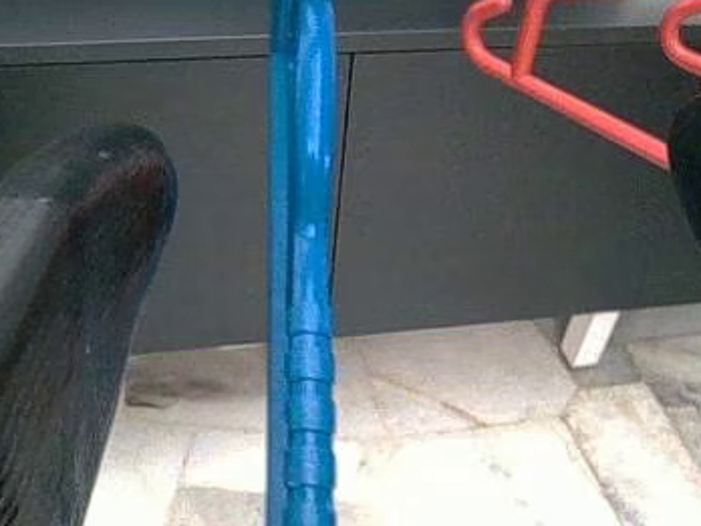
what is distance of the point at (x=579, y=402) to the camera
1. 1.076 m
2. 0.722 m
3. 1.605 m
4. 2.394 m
1.
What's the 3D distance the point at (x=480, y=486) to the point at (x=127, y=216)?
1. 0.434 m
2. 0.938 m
2.
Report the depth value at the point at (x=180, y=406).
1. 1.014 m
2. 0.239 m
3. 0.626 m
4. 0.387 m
1.
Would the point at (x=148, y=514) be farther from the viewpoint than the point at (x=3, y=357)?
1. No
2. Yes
2.
